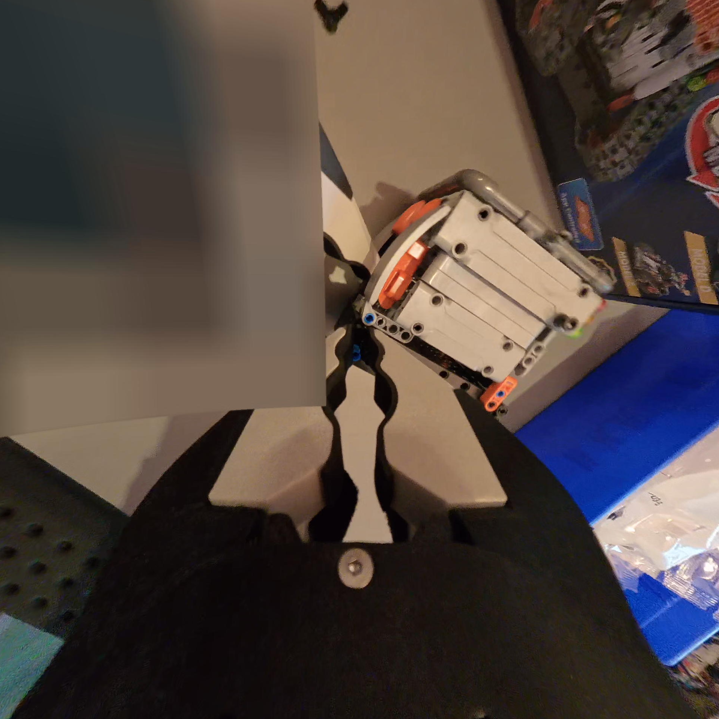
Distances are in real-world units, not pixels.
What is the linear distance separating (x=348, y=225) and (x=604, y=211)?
7.12 inches

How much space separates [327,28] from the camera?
0.574 feet

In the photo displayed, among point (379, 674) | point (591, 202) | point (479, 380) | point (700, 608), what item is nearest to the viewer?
point (379, 674)

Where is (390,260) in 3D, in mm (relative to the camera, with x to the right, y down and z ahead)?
(13, -43, 131)

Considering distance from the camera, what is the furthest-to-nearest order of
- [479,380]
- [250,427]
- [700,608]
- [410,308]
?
[700,608]
[479,380]
[410,308]
[250,427]

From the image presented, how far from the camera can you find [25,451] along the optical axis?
207mm

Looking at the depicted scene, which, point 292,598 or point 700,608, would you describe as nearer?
point 292,598

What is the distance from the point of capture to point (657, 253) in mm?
185

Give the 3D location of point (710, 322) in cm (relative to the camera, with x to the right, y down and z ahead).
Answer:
(28.3, -3.0, 24.3)

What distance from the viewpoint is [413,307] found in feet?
0.480

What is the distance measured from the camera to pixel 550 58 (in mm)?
177

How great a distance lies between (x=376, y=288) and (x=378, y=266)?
0.014 meters

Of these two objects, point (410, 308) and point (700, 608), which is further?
point (700, 608)

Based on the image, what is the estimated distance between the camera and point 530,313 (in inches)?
6.00

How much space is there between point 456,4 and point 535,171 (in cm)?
11.2

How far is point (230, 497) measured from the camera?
6.4 cm

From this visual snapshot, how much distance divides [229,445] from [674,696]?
85 mm

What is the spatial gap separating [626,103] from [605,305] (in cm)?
16.2

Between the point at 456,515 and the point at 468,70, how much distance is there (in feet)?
0.858

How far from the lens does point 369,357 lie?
131 mm

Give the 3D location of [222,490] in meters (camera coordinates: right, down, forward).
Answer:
(-0.029, 0.028, 0.065)

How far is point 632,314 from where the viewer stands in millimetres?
276
